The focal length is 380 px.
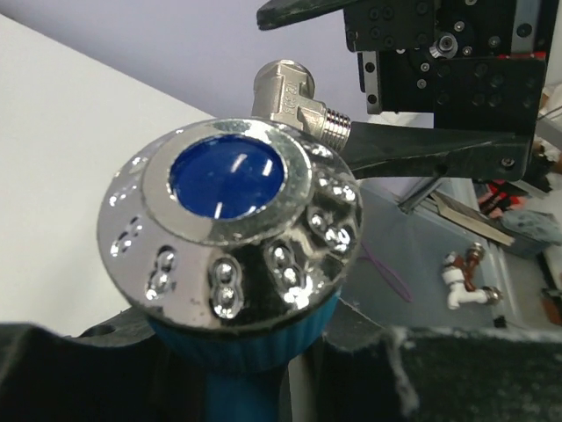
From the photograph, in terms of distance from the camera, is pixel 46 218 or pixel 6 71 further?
pixel 6 71

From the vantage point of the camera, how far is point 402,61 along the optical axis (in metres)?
0.225

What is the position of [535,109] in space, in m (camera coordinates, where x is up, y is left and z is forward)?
(0.051, -0.127, 0.194)

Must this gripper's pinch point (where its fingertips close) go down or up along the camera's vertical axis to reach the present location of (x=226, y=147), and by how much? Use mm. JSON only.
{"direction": "up", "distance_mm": 29}

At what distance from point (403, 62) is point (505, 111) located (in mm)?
61

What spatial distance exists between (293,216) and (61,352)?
35 mm

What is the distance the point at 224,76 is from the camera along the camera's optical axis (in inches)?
32.00

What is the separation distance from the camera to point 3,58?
68.3cm

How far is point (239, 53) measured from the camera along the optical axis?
0.772 metres

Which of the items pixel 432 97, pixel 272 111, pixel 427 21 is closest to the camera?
pixel 272 111

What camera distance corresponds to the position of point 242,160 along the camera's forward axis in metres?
0.063

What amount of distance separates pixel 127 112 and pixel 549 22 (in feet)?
2.302

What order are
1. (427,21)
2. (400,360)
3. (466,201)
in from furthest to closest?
(466,201), (427,21), (400,360)

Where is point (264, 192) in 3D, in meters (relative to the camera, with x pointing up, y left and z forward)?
(0.003, 0.003, 0.060)

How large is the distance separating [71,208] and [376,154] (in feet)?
1.666

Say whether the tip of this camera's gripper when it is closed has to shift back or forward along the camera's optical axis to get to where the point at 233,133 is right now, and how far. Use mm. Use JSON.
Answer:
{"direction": "back", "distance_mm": 83}

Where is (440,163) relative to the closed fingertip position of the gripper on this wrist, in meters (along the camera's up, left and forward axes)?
(0.044, -0.097, 0.062)

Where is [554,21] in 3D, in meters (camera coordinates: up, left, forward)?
(0.087, -0.126, 0.180)

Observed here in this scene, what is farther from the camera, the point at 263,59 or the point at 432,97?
the point at 263,59

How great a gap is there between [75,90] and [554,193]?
2.985 metres

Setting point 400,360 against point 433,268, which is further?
point 433,268

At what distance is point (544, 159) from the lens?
1.327 m

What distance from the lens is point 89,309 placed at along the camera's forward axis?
0.480 meters

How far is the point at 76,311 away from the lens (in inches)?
18.57

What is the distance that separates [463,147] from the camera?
0.204 meters

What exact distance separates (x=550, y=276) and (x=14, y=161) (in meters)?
2.916

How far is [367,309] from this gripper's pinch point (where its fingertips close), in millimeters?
570
